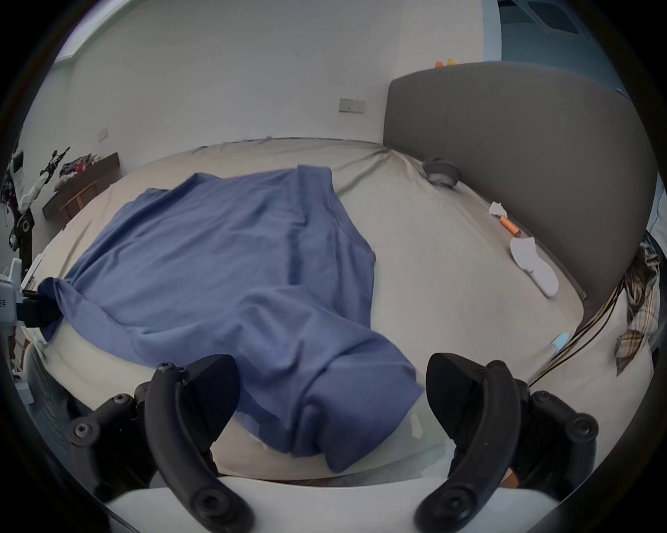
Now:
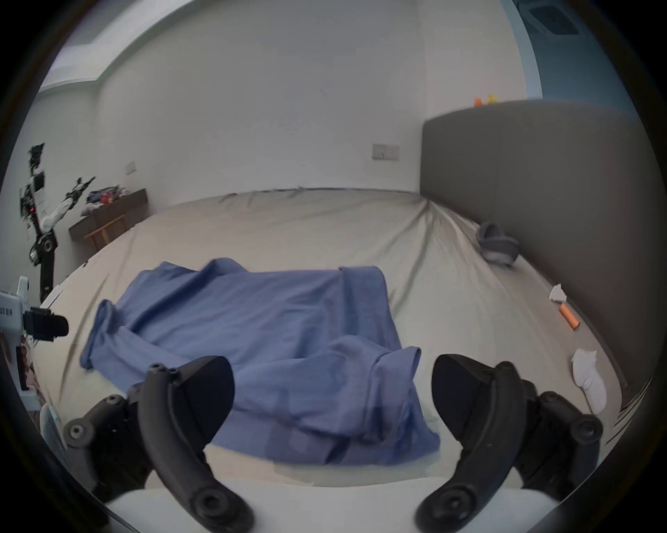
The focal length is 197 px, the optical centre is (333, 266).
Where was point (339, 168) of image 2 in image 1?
[306, 119]
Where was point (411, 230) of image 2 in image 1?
[365, 160]
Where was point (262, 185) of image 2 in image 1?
[232, 136]
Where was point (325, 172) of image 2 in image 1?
[293, 123]
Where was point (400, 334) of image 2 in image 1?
[342, 204]
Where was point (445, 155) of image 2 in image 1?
[406, 109]
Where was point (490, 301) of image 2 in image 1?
[426, 200]
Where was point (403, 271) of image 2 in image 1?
[351, 178]
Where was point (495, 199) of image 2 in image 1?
[445, 142]
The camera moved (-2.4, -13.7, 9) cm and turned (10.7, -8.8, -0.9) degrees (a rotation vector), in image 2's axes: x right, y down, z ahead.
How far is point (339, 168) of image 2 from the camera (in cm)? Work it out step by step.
Same point in image 1: (306, 119)
Lens distortion: too large to triangulate
Depth: about 116.4 cm
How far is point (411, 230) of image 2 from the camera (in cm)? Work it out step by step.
Same point in image 1: (365, 160)
Lens distortion: too large to triangulate
Depth: about 56.4 cm
